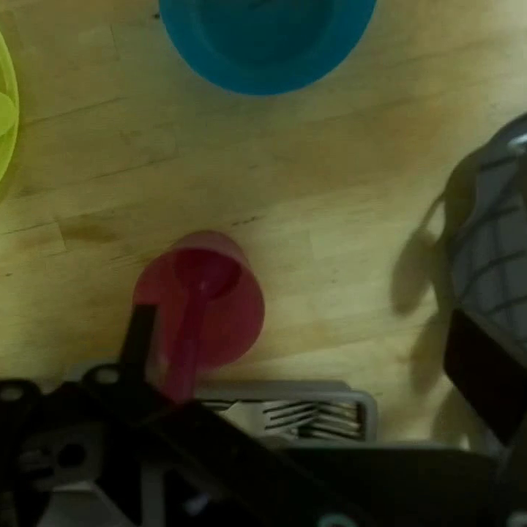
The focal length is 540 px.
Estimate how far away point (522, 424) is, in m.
0.093
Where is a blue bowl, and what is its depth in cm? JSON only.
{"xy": [268, 45], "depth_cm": 33.9}
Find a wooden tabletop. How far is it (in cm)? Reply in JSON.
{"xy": [350, 175], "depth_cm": 36.1}
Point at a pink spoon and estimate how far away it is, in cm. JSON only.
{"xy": [191, 321], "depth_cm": 32.1}
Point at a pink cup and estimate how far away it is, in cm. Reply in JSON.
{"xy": [240, 321], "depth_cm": 31.7}
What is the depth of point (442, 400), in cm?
40.3
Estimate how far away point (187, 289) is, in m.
0.326
